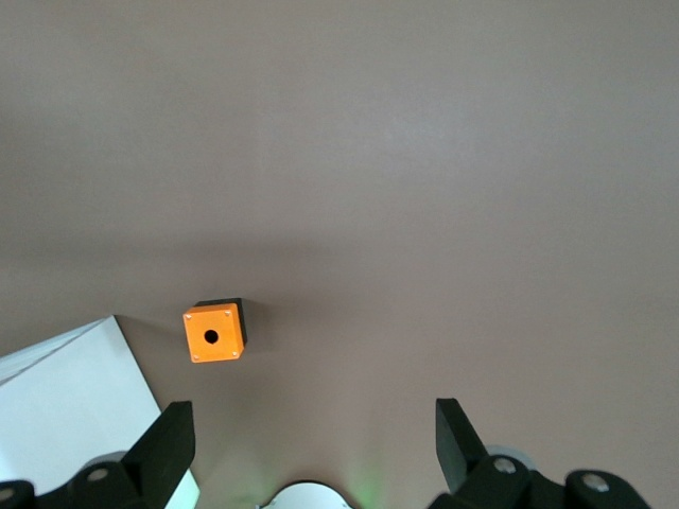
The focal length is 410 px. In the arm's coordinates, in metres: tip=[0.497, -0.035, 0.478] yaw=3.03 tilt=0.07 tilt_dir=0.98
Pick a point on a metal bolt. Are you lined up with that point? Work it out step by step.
Metal bolt: pixel (592, 481)
Going straight down, the gripper lands at: (341, 240)
Error right in the picture ≈ 0.070 m
Error up in the picture ≈ 0.019 m, after correcting for the viewing angle (in raw pixels, the point is below the landing spot)
Picture right, in the arm's axes = (cos(yaw), sin(yaw)) = (cos(3.03), sin(3.03)) = (-0.994, 0.111)
Picture up, in the arm's axes = (-sin(yaw), cos(yaw)) = (-0.111, -0.994)
Move = error right * picture right + error up * picture up = 0.070 * (-0.994, 0.111) + 0.019 * (-0.111, -0.994) = (-0.072, -0.011) m
Goal = tip + move = (0.497, -0.035) + (-0.072, -0.011) = (0.425, -0.046) m
Length of the move = sqrt((-0.072)^2 + (-0.011)^2) = 0.073 m
Lined up (within 0.02 m)? 0.073 >= 0.02, so no
